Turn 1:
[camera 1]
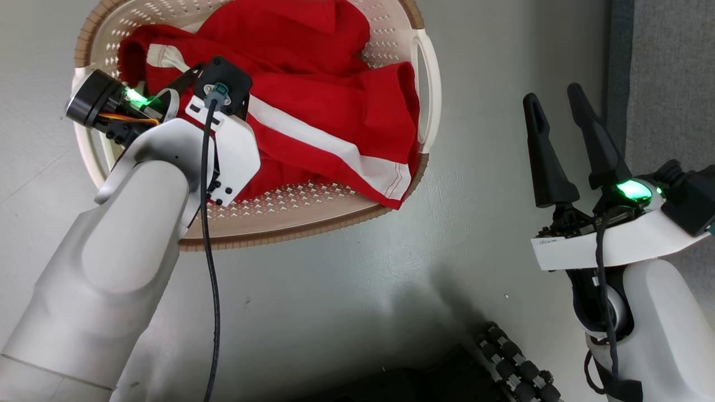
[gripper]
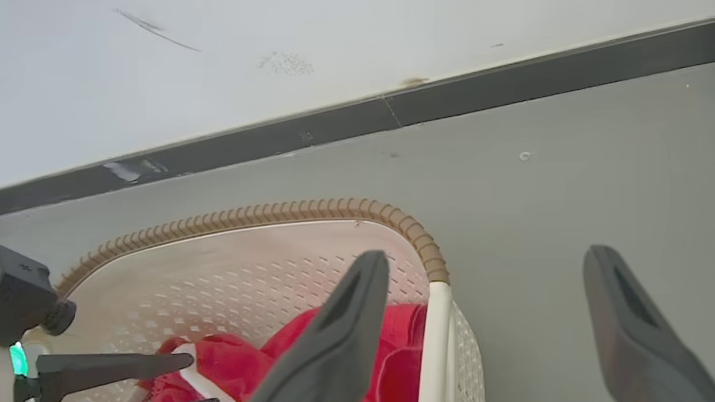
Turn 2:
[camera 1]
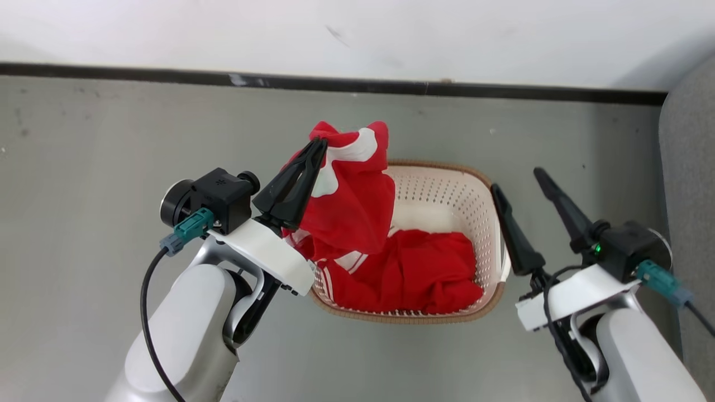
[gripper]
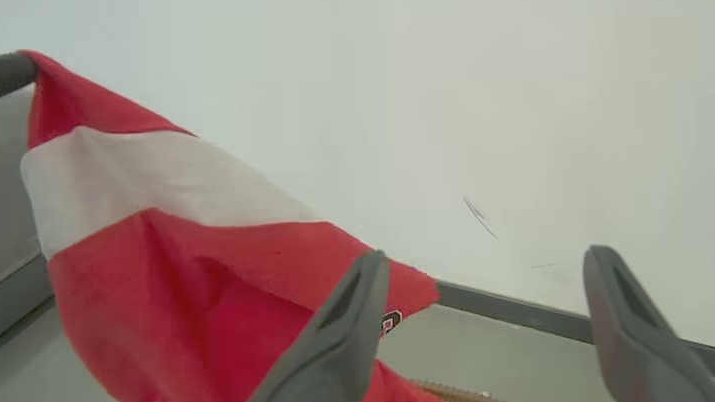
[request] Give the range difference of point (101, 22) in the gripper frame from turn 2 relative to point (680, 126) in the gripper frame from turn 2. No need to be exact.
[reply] 42 centimetres
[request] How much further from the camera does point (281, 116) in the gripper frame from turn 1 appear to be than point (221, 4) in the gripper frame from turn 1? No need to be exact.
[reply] 11 centimetres
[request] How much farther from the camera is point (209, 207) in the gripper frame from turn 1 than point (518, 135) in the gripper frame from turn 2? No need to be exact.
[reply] 15 centimetres
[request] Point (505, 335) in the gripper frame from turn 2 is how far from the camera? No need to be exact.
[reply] 62 centimetres
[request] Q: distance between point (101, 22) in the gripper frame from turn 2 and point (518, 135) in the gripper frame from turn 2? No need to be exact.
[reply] 61 centimetres
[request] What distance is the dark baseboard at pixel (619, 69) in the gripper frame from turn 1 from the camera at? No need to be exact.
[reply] 41 centimetres
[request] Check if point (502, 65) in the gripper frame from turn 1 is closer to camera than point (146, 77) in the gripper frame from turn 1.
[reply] yes
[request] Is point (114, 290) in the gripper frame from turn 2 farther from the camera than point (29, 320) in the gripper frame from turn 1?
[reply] no
